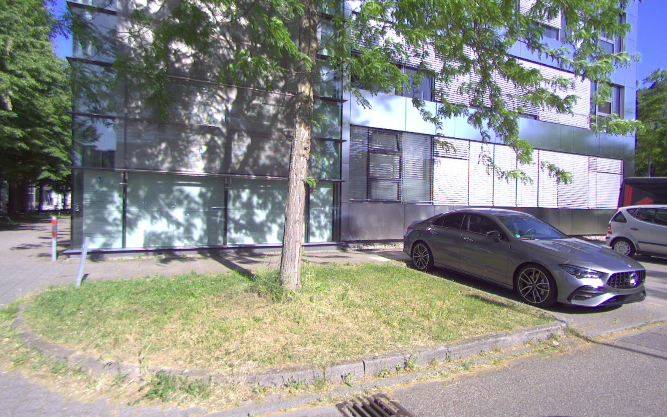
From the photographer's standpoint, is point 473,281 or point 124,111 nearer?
point 473,281

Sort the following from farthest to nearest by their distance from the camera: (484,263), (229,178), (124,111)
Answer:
1. (229,178)
2. (124,111)
3. (484,263)

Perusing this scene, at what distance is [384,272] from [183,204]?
500 cm

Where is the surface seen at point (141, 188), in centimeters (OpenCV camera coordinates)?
(-428, -43, 828)

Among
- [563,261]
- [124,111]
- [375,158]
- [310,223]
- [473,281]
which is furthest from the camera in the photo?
[375,158]

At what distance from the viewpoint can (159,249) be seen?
8.45 m

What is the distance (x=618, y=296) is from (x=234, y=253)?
7.34 m

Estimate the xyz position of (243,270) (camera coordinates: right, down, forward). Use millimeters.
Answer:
(-1661, 1108, 6938)

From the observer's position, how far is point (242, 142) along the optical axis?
29.8ft

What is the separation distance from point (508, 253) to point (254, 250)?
570 cm

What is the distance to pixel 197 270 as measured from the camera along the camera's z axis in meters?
6.85

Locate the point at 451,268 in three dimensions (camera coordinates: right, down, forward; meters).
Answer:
(2.36, 1.15, 7.49)

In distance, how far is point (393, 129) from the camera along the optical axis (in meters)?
12.0

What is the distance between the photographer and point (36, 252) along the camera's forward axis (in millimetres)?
8634

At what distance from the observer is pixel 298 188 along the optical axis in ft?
17.0

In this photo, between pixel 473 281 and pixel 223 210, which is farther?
pixel 223 210

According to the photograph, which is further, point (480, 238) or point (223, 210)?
point (223, 210)

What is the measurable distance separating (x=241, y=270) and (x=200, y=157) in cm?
317

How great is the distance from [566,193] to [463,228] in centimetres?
1146

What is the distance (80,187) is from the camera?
311 inches

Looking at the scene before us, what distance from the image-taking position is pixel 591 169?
17033 mm

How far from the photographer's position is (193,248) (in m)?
8.79

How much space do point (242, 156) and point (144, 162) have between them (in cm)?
214
